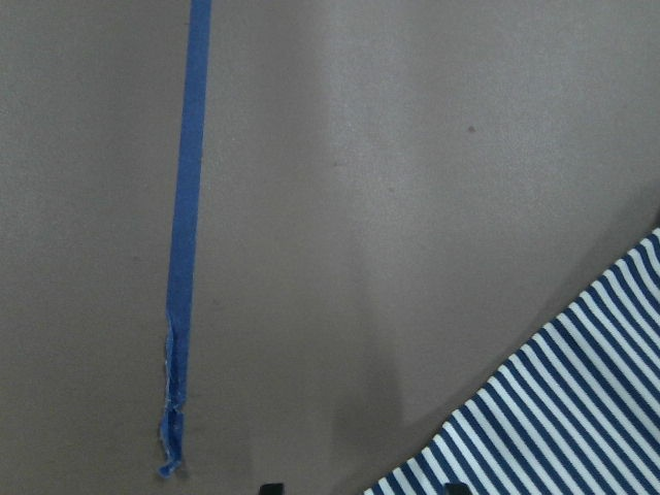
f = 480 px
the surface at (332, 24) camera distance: 22.1cm
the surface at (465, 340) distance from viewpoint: 18.8cm
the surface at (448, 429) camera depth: 17.8cm
